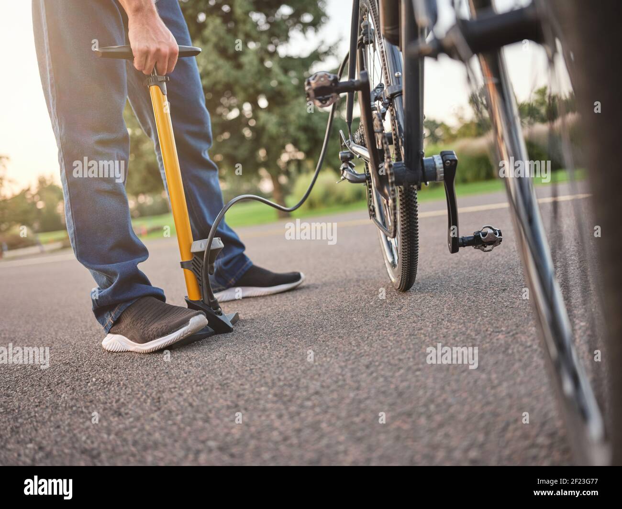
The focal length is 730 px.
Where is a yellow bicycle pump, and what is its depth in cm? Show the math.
Position in the image: (180, 200)
Opposite edges: (127, 45), (212, 333)
Size in the image = sqrt((212 - 127)^2 + (333 - 45)^2) = 300 px
Physical size: about 68.6 cm
Distance = focal length * physical size / size in the image = 730 * 68.6 / 300 = 166.9 cm
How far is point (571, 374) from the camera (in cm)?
98.4
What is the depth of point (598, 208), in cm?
88.8
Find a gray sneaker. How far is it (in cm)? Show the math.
Position in the image: (152, 327)
Opposite edges: (101, 341), (205, 316)
Size in the image = sqrt((205 - 101)^2 + (341 - 316)^2) = 107 px
Physical size: about 23.8 cm
Distance = focal length * physical size / size in the image = 730 * 23.8 / 107 = 162.4 cm
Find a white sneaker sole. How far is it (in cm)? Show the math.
Position in the image: (156, 343)
Opposite edges: (105, 349), (205, 324)
Size in the image = sqrt((205 - 105)^2 + (349 - 324)^2) = 103 px
Physical size: about 22.8 cm
Distance = focal length * physical size / size in the image = 730 * 22.8 / 103 = 161.6 cm
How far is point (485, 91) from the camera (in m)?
1.068
